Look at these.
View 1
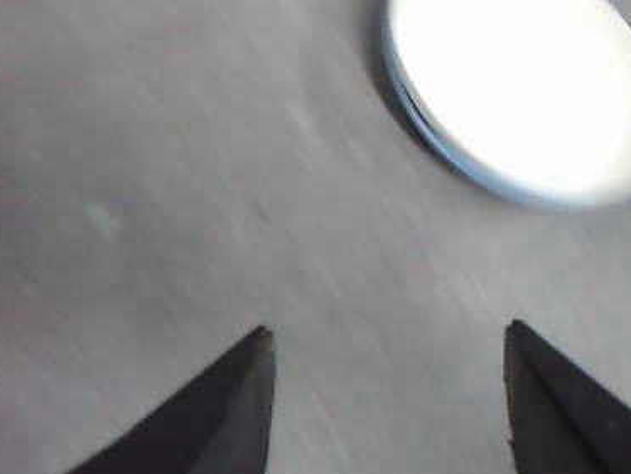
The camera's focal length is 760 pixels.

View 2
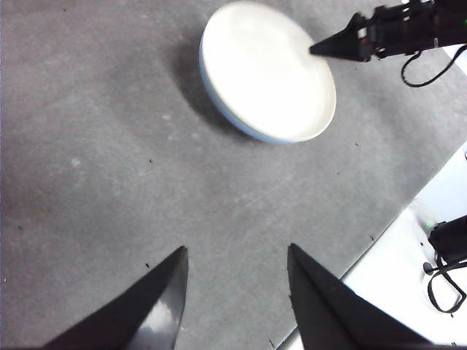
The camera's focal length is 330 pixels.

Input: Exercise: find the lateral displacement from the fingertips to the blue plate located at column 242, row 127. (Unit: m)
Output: Just about 0.004 m right.
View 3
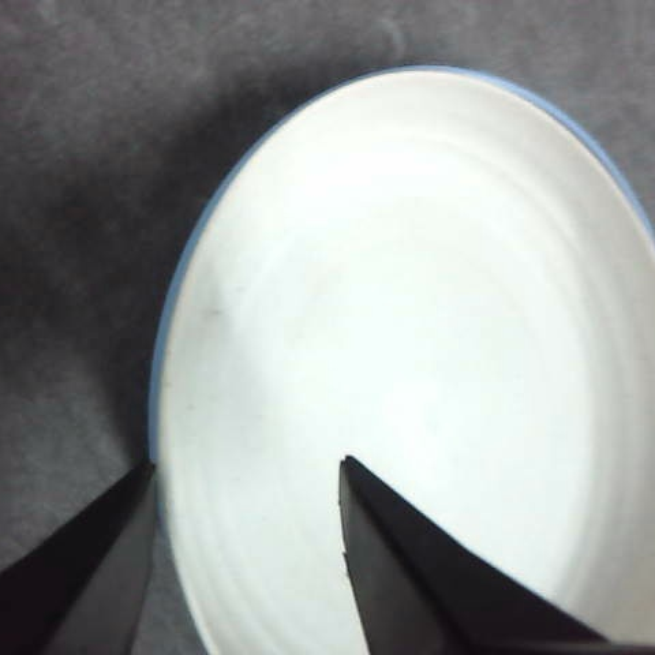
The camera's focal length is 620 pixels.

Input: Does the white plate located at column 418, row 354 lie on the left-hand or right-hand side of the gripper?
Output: Right, as far as I can tell.
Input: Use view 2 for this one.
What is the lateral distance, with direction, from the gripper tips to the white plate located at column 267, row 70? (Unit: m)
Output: Close to 0.040 m right.
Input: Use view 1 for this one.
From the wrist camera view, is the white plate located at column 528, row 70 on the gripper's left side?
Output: No.
